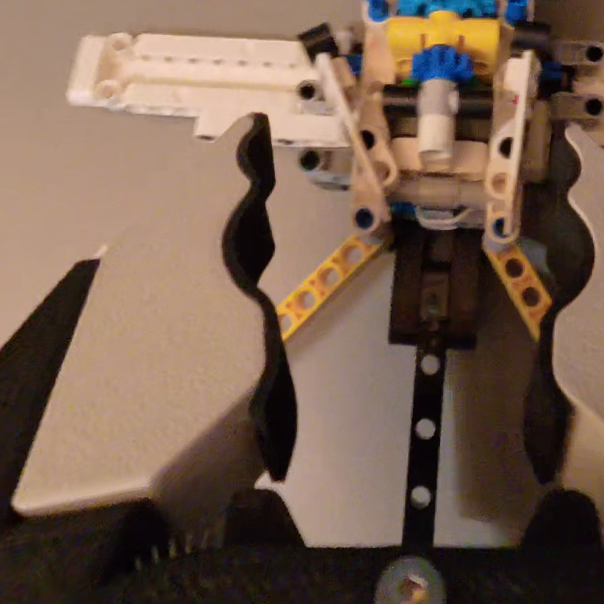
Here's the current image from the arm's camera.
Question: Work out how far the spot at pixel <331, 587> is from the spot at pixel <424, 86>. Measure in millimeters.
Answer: 100 mm.

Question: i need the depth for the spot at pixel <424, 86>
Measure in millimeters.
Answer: 123 mm.

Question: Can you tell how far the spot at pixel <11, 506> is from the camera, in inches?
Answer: 2.8 in.

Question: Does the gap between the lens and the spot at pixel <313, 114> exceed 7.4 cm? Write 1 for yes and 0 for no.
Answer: 1

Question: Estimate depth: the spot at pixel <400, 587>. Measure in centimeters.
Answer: 5.7 cm.

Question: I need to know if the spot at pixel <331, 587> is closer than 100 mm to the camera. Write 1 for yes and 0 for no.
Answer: 1

